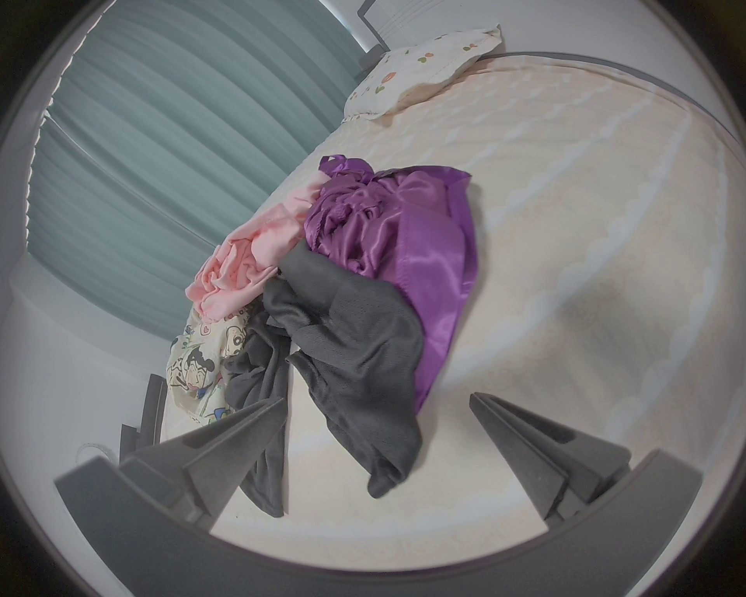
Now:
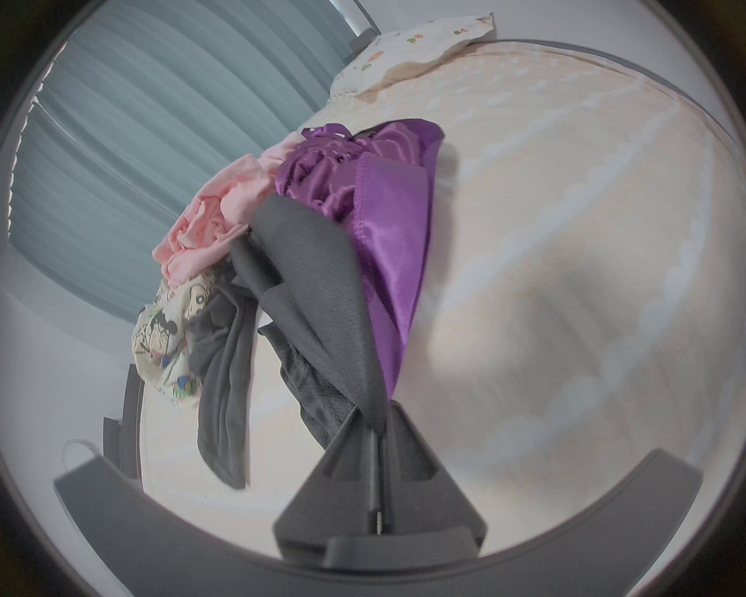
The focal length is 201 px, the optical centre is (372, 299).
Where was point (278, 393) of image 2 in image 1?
[319, 434]
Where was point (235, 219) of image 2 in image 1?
[267, 262]
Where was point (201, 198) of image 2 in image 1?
[231, 241]
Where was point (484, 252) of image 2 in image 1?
[510, 314]
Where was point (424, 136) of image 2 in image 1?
[449, 181]
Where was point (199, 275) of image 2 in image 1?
[235, 316]
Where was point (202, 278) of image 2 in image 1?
[237, 318]
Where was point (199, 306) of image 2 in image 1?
[237, 347]
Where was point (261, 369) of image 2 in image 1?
[299, 407]
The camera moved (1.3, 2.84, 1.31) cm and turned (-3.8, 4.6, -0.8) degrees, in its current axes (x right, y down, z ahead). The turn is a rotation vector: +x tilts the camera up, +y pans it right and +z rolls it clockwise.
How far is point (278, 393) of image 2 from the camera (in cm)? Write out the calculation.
Match in image 1: (319, 434)
Lens distortion: too large to triangulate
Depth by eye ≈ 13.5 cm
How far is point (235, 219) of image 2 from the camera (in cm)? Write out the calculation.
Match in image 1: (267, 262)
Lens distortion: too large to triangulate
Depth by eye ≈ 16.9 cm
